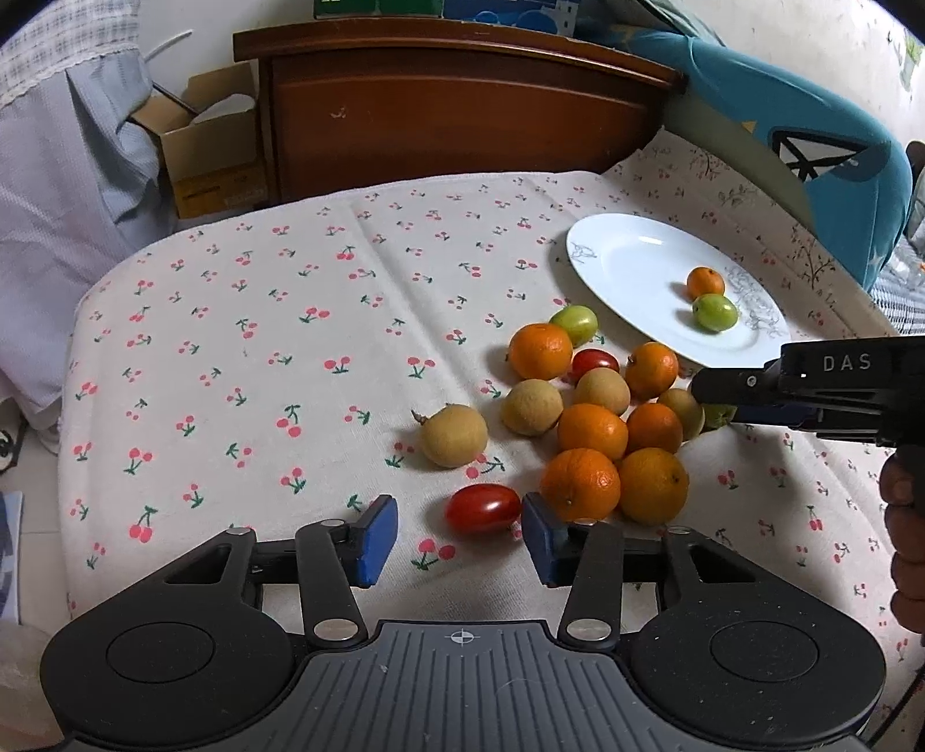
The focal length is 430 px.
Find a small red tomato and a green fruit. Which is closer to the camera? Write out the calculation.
Small red tomato: at (483, 507), depth: about 16.4 cm
Green fruit: at (576, 319), depth: about 24.2 cm
Comparison: 16.4 < 24.2
Answer: small red tomato
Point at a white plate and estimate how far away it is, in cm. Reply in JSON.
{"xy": [634, 262], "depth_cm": 32.5}
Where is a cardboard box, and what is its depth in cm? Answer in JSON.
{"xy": [213, 160], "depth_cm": 40.9}
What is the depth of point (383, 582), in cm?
15.3
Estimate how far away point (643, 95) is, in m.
0.39
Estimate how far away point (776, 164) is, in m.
0.30
